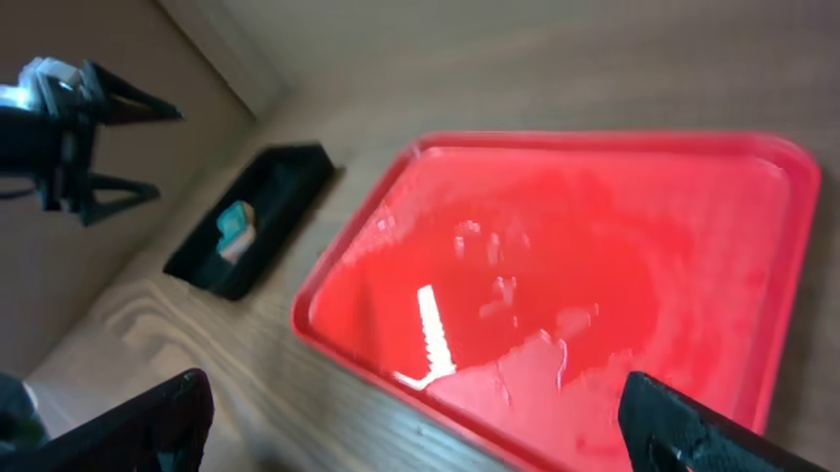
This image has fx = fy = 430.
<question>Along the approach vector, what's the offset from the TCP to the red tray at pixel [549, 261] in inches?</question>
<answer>About 9.8 in</answer>
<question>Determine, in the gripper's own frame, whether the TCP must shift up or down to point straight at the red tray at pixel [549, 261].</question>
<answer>Down</answer>
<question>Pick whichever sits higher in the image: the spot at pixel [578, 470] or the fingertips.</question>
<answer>The fingertips</answer>
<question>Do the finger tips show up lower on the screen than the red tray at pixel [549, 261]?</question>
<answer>Yes</answer>
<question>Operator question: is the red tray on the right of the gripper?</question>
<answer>Yes</answer>
